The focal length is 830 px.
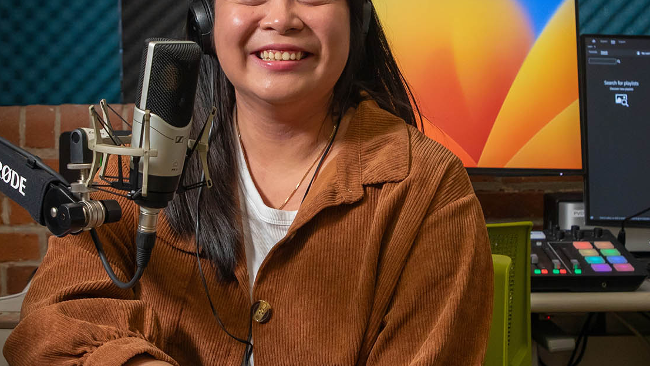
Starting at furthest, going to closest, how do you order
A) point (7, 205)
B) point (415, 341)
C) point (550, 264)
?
1. point (7, 205)
2. point (550, 264)
3. point (415, 341)

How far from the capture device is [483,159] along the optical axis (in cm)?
198

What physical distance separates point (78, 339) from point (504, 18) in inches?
52.9

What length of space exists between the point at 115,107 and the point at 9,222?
0.39 metres

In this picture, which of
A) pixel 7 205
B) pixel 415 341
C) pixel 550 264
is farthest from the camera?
pixel 7 205

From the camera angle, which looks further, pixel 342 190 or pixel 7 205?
pixel 7 205

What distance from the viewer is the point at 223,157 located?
1296 mm

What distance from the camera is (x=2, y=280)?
80.0 inches

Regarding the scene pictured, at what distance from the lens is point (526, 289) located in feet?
4.96

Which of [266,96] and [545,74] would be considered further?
[545,74]

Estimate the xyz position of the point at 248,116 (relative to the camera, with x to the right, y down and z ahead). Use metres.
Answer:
(-0.12, -0.11, 1.32)

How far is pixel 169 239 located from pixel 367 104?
383 millimetres

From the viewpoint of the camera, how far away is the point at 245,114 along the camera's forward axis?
4.35 feet

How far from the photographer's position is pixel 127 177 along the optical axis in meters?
1.01

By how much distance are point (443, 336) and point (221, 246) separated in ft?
1.10

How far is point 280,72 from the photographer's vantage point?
4.02 ft

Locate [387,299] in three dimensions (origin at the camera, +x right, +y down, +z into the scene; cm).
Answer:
(9, 16, 117)

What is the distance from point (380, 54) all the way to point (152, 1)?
0.87 metres

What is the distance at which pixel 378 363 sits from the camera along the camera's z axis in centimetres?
114

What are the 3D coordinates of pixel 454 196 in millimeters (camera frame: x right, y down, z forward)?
(186, 19, 1209)

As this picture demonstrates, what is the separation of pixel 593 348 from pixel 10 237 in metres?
1.53

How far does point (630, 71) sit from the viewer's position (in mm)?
1942
